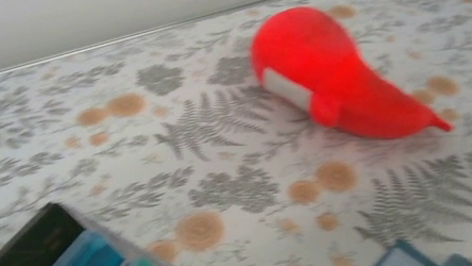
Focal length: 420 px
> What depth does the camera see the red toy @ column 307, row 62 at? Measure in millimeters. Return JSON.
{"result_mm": 421}
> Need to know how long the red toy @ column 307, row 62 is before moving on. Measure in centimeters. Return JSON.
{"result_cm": 18.2}
